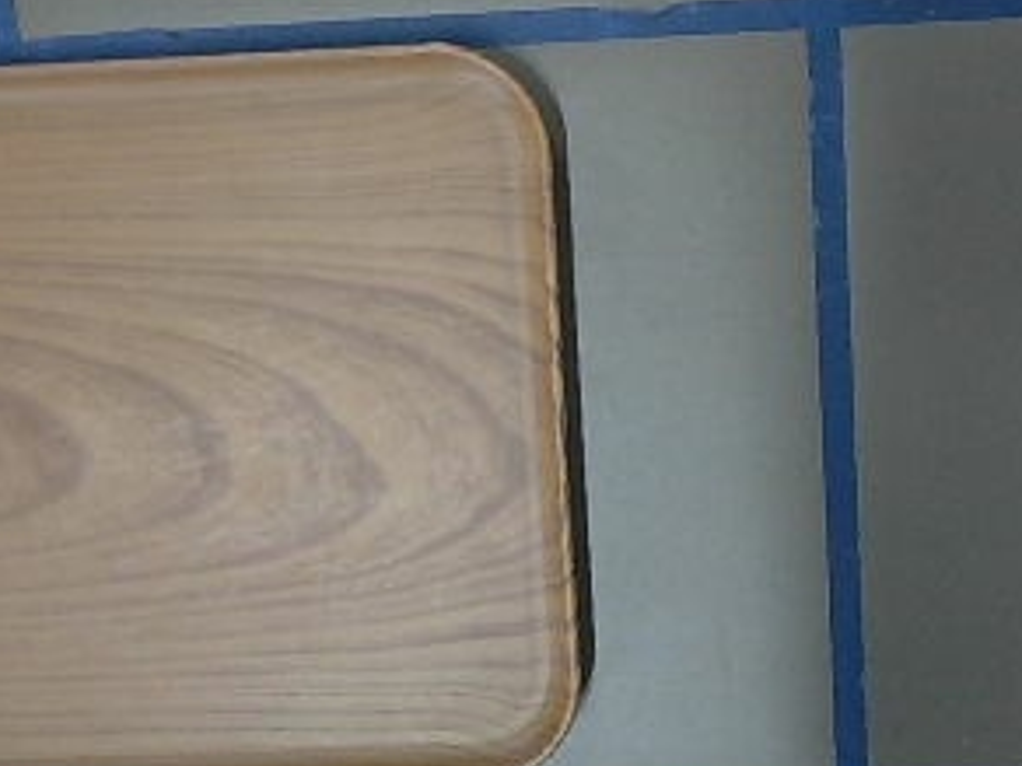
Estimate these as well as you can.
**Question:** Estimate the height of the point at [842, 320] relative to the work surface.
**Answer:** Around 0.0 centimeters.

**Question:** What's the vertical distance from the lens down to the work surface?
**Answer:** Around 48.2 centimeters.

